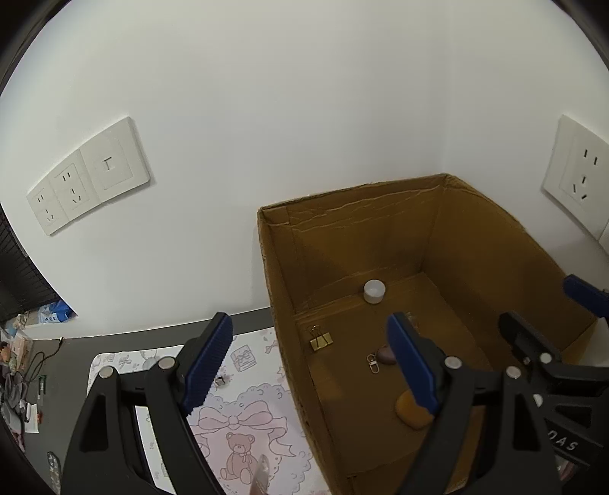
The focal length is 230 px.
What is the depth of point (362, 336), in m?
0.347
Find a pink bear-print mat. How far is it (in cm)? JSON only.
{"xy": [243, 415], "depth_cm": 28.1}
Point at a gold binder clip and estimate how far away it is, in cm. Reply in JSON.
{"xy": [321, 339], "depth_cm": 34.4}
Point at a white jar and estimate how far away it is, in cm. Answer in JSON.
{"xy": [374, 291], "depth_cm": 37.5}
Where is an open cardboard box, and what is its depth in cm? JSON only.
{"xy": [437, 236], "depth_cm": 35.0}
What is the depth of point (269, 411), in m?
0.286
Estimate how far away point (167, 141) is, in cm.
20.2
